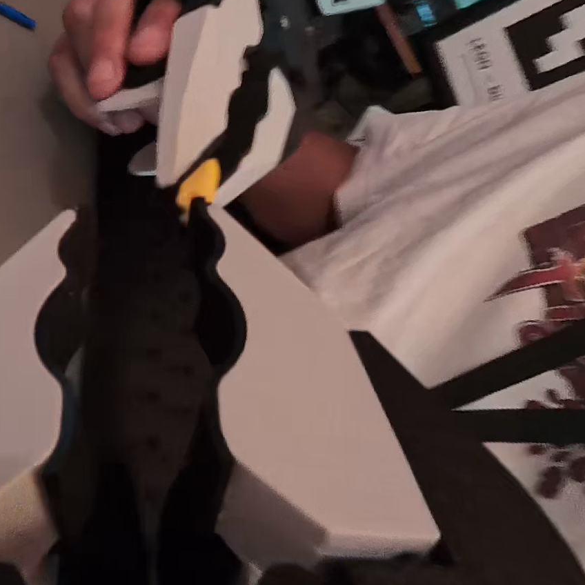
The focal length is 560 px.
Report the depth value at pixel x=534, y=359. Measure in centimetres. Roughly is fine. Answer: 30 centimetres
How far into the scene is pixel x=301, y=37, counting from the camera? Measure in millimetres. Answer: 253 millimetres
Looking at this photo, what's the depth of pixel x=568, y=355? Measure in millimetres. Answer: 302 millimetres
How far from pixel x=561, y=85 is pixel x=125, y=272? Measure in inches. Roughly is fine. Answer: 13 inches
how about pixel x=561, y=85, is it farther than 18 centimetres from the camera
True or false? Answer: True
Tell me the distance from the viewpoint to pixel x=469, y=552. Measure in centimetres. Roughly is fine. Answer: 7 centimetres
